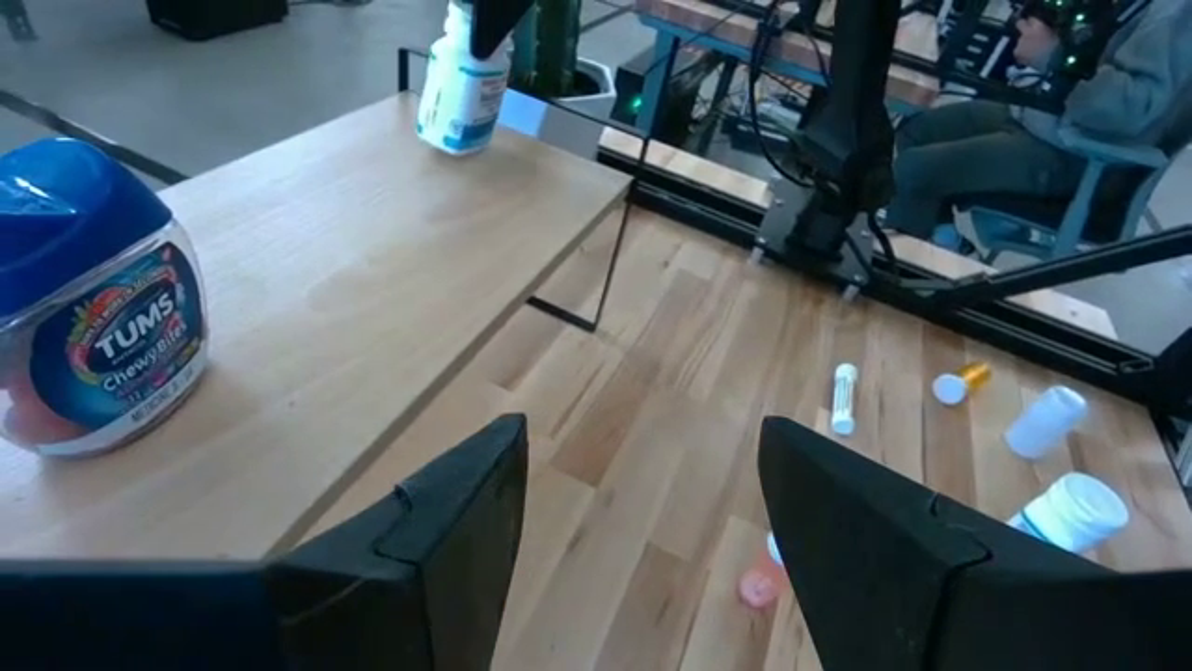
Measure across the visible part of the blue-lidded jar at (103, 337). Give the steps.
Real size ≈ 9.6 cm
Edges: (103, 153), (103, 450)
Apparent size = 450 − 153 = 297 px
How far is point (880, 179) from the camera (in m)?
0.599
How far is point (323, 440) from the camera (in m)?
0.227
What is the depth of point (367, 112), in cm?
43.0
